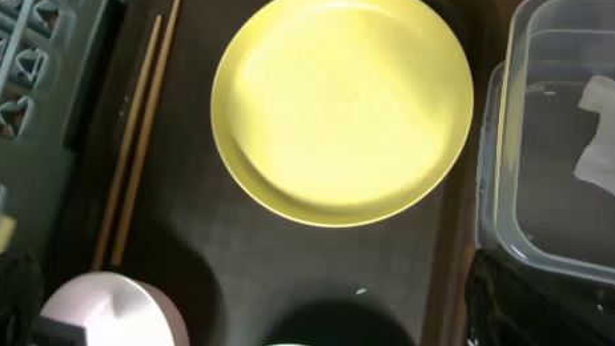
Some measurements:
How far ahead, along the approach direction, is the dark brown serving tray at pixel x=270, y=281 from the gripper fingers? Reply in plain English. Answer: Along where the gripper points, the separation between its tips and the dark brown serving tray at pixel x=270, y=281 is 16.5 centimetres.
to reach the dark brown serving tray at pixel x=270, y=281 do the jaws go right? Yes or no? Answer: yes
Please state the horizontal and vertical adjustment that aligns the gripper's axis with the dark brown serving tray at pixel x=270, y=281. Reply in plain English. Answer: To center the dark brown serving tray at pixel x=270, y=281 on the tool axis, the gripper moves 1.6 centimetres right and 15.9 centimetres down.
